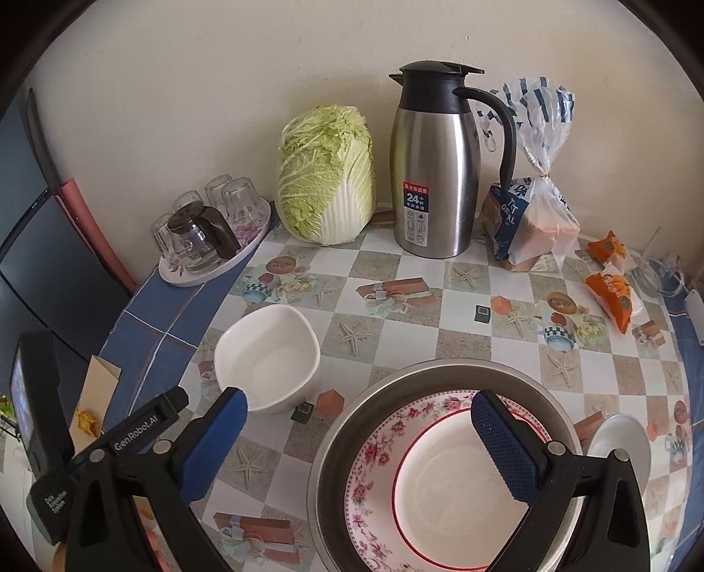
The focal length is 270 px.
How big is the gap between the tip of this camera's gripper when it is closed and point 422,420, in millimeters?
113

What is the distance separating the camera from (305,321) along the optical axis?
26.2 centimetres

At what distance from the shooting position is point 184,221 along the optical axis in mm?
360

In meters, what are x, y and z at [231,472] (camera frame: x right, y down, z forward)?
(-0.134, 0.174, 0.229)

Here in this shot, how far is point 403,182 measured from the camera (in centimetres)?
31.0

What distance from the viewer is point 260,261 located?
42.0 centimetres

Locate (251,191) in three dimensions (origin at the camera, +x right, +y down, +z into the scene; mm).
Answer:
(-202, -228, 456)

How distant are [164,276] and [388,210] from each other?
1.493 feet

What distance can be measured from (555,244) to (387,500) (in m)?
0.35

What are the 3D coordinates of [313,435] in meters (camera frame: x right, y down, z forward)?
(-0.044, 0.127, 0.251)

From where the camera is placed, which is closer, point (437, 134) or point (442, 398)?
point (442, 398)

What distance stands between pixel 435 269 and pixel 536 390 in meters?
0.22

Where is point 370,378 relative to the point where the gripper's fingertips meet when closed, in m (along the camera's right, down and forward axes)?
(0.014, 0.036, 0.153)

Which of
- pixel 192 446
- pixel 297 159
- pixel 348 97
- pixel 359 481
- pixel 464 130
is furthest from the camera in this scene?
pixel 348 97

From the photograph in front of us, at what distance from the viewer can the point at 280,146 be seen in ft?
0.97

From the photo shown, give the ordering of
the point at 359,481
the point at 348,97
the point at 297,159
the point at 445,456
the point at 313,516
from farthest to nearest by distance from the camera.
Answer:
the point at 348,97 → the point at 297,159 → the point at 445,456 → the point at 359,481 → the point at 313,516

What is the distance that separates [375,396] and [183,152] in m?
0.68

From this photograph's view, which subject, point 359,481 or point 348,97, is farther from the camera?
point 348,97

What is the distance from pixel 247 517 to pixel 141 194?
92.3 cm

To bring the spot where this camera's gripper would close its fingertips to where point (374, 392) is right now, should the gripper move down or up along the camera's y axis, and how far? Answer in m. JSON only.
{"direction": "down", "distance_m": 0.031}

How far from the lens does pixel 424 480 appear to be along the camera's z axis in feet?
0.62

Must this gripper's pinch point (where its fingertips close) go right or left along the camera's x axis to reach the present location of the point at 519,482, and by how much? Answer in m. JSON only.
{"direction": "right", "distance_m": 0.051}

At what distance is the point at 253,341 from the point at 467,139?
34.8 centimetres

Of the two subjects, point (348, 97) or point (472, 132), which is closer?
point (472, 132)

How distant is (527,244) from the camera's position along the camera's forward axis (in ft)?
0.93

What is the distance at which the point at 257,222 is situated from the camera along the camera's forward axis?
49.2 centimetres

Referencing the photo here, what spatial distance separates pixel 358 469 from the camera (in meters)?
0.18
